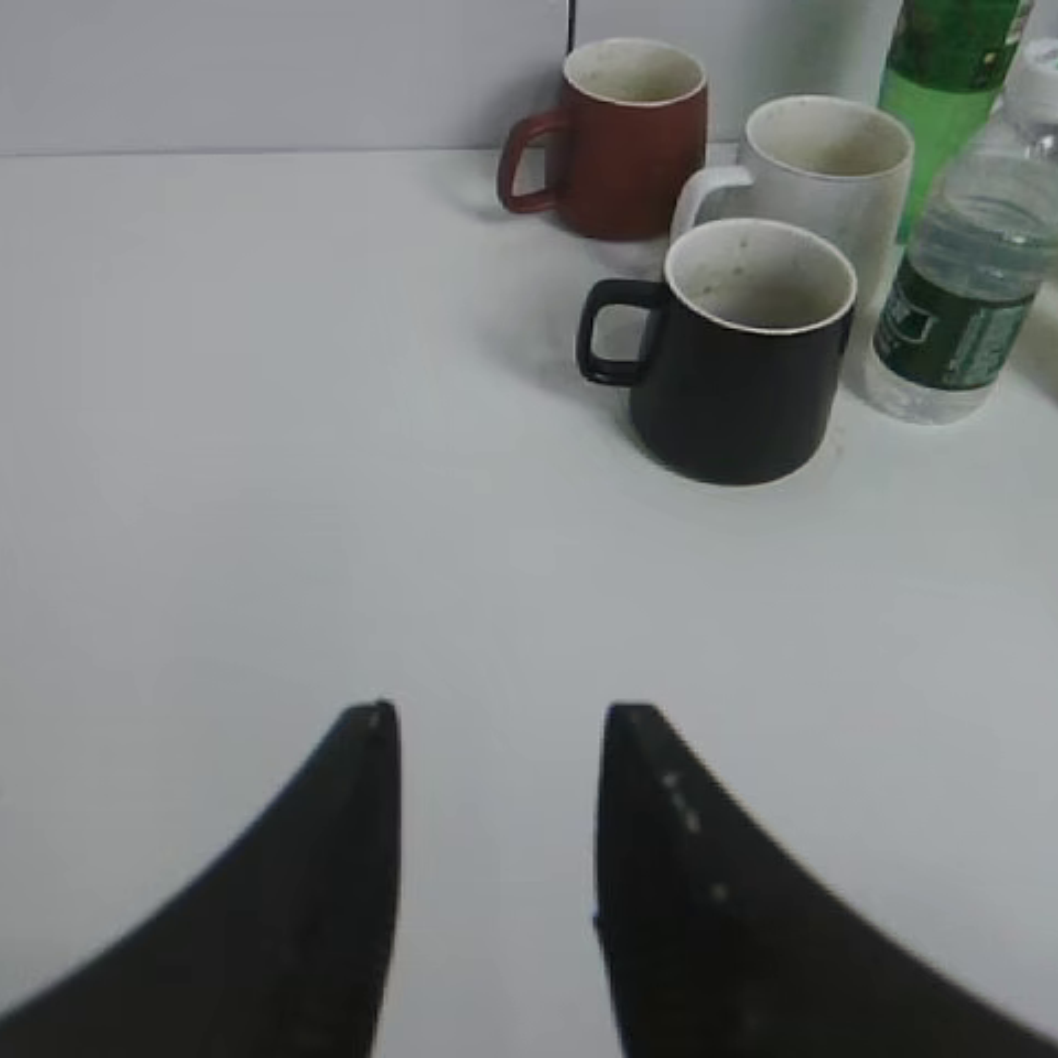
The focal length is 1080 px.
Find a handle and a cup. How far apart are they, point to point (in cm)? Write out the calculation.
Handle: at (549, 122), depth ≈ 58.3 cm
Cup: at (730, 384), depth ≈ 44.4 cm
Offset across the image ≈ 16.7 cm
Depth offset = 58.3 - 44.4 = 13.9 cm
Total distance = √(offset across the image² + depth offset²) = √(16.7² + 13.9²) = 21.7 cm
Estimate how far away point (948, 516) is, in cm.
47.2
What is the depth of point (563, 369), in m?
0.541
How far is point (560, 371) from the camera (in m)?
0.540
